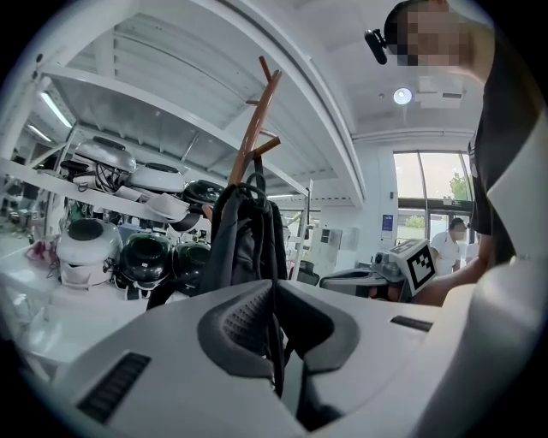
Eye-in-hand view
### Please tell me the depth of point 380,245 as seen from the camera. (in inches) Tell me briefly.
In camera coordinates, point 380,245 has a depth of 123.4 in.

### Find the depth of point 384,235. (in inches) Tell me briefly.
Point 384,235 sits 121.9 in from the camera.

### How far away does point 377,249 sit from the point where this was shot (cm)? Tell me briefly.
Point 377,249 sits 318.1 cm from the camera.

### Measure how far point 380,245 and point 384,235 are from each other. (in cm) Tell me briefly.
Taking depth into account, point 380,245 and point 384,235 are 30.3 cm apart.

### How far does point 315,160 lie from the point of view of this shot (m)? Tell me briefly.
The estimated depth of point 315,160 from the camera is 2.254 m.

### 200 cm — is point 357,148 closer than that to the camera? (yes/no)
no

